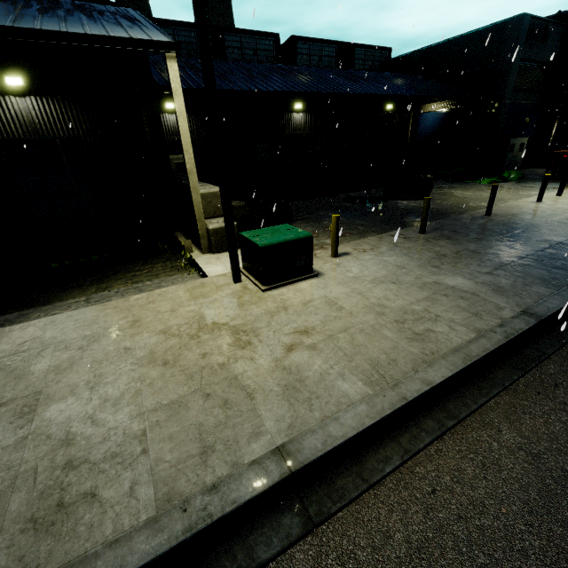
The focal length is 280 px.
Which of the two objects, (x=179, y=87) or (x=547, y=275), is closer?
(x=547, y=275)

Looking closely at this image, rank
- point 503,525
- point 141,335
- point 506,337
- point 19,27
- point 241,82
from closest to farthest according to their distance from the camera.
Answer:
point 503,525 < point 506,337 < point 141,335 < point 19,27 < point 241,82

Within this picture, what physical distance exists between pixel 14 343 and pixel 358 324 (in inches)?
245

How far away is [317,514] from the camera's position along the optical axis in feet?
8.86

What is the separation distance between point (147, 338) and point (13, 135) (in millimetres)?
11559

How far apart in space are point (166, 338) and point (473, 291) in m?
6.19

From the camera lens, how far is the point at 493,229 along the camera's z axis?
9711 millimetres

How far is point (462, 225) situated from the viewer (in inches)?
404

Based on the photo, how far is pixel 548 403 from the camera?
12.3 ft

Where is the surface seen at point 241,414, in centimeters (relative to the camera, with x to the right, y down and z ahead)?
(-52, 162, 352)

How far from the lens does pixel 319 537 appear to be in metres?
2.60

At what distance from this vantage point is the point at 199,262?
9039 millimetres

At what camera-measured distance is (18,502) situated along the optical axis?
275cm

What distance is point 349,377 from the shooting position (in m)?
3.98

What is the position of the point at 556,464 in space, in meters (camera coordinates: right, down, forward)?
(2.92, 1.94, 3.05)

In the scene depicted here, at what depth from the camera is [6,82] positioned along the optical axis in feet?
33.0

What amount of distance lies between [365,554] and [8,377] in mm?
5346

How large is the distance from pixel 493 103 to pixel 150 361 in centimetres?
2901

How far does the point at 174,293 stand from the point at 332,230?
4.40 m

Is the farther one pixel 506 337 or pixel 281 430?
pixel 506 337

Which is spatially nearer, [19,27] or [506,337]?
[506,337]

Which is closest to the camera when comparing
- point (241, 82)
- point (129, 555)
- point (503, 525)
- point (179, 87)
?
point (129, 555)

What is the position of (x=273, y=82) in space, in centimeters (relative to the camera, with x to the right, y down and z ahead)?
(-56, -1108, 1566)
